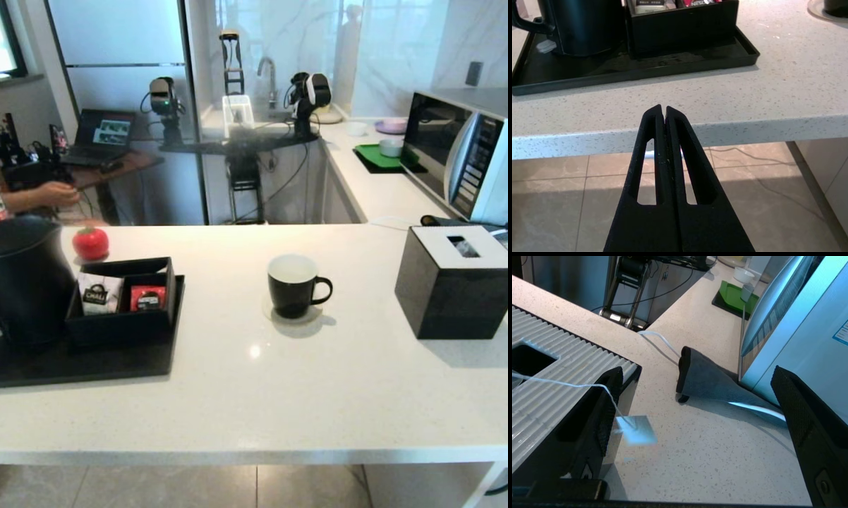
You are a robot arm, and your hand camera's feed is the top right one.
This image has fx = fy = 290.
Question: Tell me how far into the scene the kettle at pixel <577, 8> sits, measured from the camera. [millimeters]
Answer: ~406 mm

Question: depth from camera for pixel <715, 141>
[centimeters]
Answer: ~36.4 cm

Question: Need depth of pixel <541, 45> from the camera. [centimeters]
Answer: ~44.2 cm

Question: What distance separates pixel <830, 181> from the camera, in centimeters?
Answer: ~119.1 cm

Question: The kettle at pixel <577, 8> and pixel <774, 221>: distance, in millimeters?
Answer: ~1132 mm

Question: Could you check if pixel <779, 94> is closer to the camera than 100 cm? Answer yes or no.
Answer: yes

